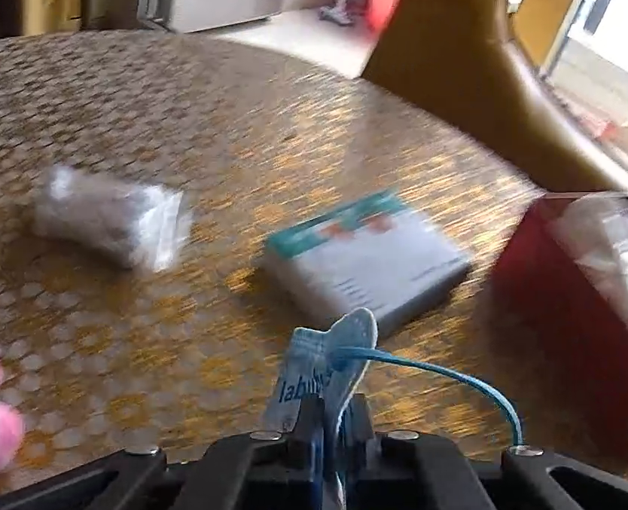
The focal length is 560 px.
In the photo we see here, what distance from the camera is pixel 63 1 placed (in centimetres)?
135.4

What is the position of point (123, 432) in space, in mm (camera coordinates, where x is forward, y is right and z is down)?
(237, -87, 79)

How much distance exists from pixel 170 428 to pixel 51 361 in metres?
0.069

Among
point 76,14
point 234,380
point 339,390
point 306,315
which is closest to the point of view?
point 339,390

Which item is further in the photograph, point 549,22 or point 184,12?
point 184,12

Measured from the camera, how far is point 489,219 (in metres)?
0.442

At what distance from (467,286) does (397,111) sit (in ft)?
0.770

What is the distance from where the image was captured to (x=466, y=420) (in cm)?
28.9

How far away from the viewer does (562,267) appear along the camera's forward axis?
0.329 meters

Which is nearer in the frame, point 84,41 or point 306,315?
point 306,315

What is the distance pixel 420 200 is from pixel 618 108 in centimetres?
194.5

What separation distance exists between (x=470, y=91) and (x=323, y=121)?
357mm

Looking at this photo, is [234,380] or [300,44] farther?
[300,44]

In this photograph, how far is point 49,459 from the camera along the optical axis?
21.6cm

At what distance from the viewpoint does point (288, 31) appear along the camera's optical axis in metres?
2.093

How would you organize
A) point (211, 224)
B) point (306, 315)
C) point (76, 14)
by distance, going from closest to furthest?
point (306, 315)
point (211, 224)
point (76, 14)

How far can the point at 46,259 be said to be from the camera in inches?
11.68

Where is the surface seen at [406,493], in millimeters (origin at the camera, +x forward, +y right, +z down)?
(91, 16, 41)

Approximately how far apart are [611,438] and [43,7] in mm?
1584

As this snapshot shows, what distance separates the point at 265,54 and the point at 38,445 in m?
0.459

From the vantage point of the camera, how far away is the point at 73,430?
22.9 cm

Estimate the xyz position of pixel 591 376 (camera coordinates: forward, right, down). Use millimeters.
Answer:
(313, 171, 74)

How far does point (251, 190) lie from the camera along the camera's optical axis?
1.278 ft
